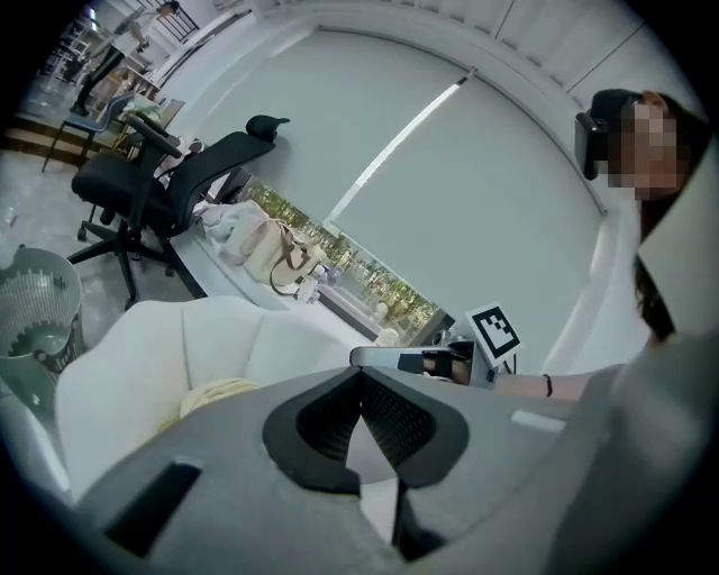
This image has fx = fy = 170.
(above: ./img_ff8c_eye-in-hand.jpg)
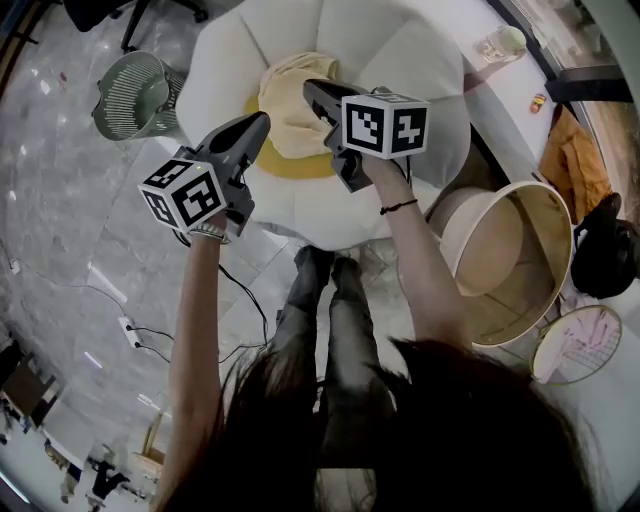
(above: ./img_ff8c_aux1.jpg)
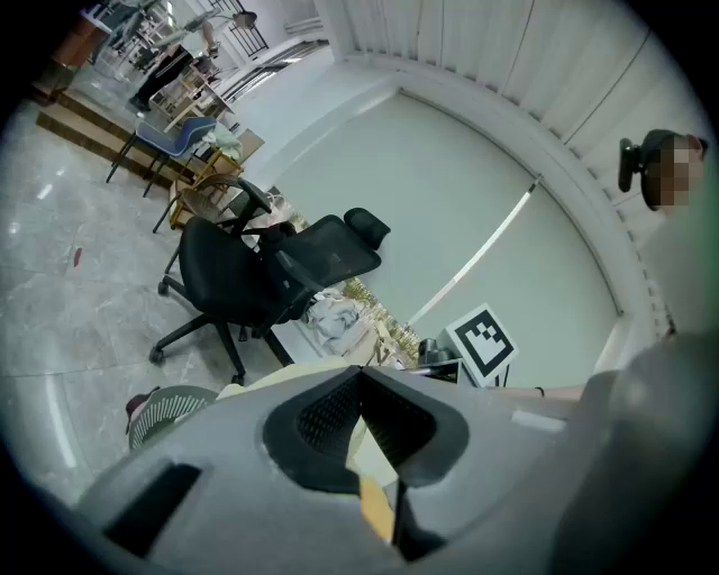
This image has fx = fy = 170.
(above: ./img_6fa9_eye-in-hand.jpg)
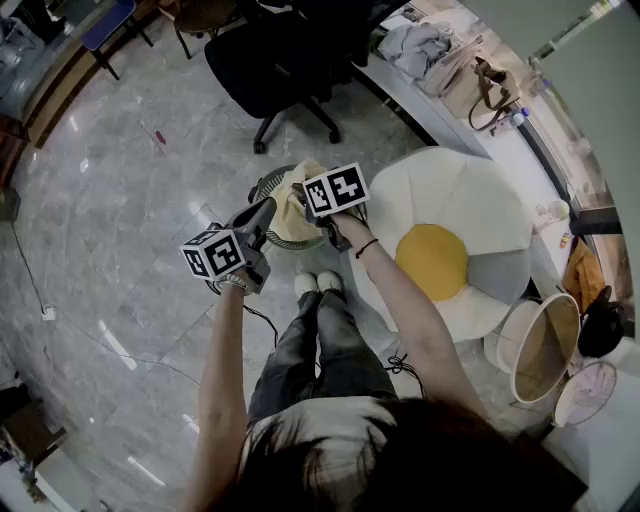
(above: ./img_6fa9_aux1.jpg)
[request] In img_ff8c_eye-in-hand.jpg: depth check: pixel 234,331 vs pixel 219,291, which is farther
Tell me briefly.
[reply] Pixel 219,291 is further away.
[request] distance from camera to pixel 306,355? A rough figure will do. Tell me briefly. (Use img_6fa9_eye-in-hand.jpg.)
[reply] The depth is 100 centimeters.
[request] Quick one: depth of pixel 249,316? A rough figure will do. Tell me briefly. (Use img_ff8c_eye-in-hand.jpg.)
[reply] About 50 centimeters from the camera.
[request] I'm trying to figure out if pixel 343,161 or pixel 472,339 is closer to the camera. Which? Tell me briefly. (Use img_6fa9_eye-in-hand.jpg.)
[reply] Pixel 472,339, it seems.
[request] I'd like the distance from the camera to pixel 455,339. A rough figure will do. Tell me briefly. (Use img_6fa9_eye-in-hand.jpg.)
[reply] 14 centimeters, roughly.
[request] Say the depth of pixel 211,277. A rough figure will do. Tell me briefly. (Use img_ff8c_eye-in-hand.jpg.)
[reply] Depth: 73 centimeters.
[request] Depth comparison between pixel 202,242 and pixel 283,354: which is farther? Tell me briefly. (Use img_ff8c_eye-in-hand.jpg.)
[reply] Pixel 202,242 is farther.
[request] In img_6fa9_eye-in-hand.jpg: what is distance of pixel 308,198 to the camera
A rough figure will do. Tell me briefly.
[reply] Close to 132 centimeters.
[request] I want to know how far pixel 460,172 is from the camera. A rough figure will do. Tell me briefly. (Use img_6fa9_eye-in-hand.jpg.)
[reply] I'd say 110 centimeters.
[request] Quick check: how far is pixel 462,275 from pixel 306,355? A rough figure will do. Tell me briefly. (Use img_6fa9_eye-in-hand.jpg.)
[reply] I'd say 115 centimeters.
